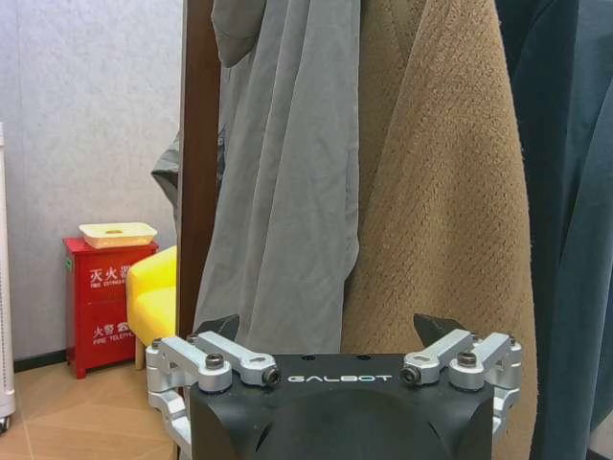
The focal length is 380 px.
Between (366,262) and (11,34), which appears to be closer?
(366,262)

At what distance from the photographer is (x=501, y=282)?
0.757ft

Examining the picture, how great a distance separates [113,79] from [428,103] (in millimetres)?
1475

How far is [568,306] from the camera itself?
334 mm

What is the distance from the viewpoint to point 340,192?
20.1 cm

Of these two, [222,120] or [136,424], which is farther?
[136,424]

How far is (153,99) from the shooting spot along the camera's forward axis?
1.463 metres

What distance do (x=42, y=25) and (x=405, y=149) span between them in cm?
150.9

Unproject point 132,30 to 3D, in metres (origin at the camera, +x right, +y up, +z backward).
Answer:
(-0.648, 0.753, -1.372)

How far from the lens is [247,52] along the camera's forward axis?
319mm

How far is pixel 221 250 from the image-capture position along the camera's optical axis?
1.000 ft

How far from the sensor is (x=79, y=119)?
4.403 ft

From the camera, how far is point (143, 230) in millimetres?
1464

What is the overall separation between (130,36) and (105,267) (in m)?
0.854

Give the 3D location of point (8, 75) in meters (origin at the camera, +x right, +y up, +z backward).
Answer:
(-0.971, 0.516, -1.205)

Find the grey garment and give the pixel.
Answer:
[283, 182]

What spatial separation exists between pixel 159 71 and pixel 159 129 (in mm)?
221

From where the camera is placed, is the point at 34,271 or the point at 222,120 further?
the point at 34,271
